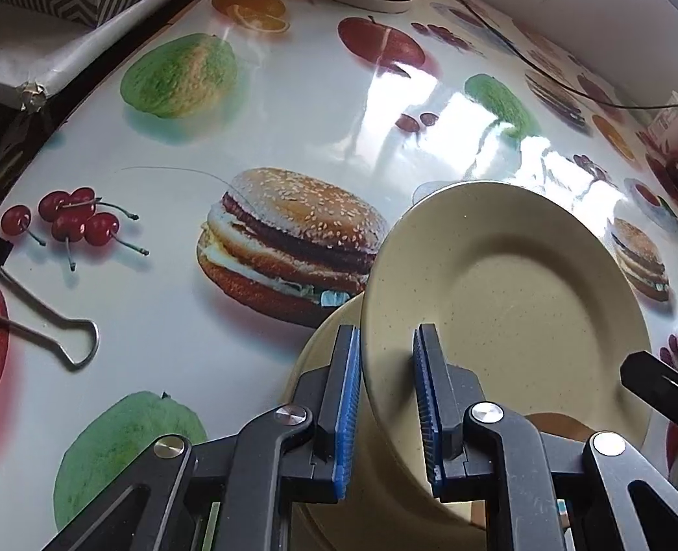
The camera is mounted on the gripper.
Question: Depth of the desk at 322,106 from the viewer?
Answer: 0.243 meters

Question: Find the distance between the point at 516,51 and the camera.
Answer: 0.406 meters

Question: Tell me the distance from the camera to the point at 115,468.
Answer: 0.127 meters

